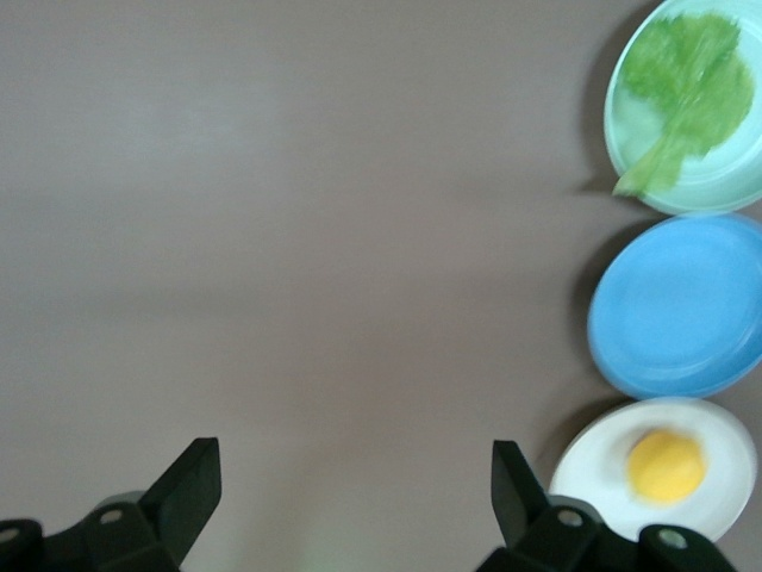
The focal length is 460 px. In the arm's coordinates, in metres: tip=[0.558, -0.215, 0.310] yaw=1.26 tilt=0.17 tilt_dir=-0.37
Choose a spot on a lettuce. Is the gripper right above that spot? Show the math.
Lettuce: at (688, 73)
Spot straight below the gripper: (377, 271)
Error right in the picture ≈ 0.275 m
Error up in the picture ≈ 0.178 m
Picture right, in the arm's axes = (cos(yaw), sin(yaw)) = (cos(1.26), sin(1.26)) = (0.306, 0.952)
Picture up, in the arm's axes = (-sin(yaw), cos(yaw)) = (-0.952, 0.306)
Move = error right * picture right + error up * picture up = 0.275 * (0.306, 0.952) + 0.178 * (-0.952, 0.306) = (-0.085, 0.316) m
Goal = tip + move = (0.558, -0.215) + (-0.085, 0.316) = (0.473, 0.101) m
Length of the move = sqrt((-0.085)^2 + 0.316^2) = 0.327 m
Lined up (within 0.02 m)? 0.327 >= 0.02, so no
